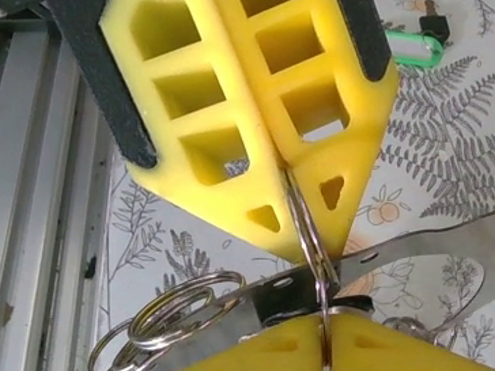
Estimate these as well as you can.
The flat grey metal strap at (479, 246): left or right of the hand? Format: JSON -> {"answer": "right"}
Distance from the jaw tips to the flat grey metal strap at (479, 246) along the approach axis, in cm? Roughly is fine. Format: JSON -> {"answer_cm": 4}
